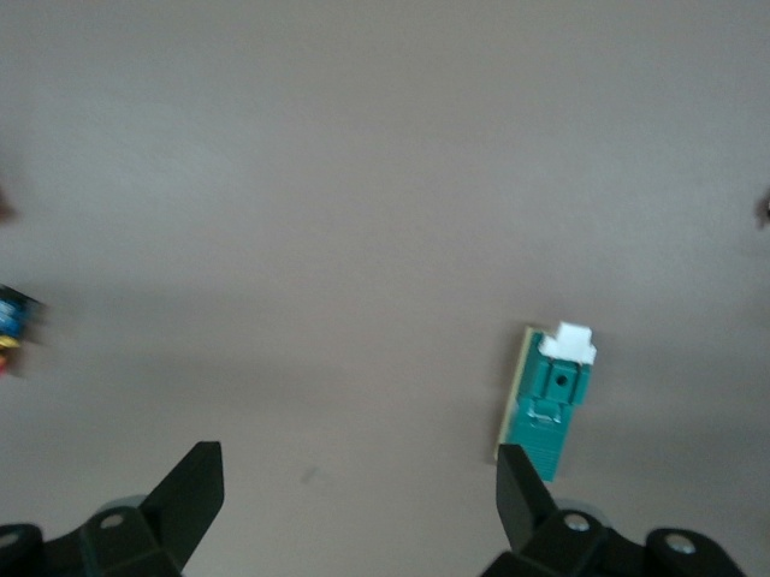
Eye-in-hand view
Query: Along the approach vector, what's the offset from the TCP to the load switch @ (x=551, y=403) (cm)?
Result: 20.5 cm
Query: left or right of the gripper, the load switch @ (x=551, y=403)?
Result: right
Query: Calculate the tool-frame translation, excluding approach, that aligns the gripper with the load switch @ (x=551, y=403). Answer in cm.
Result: right: 14.0 cm, down: 4.4 cm
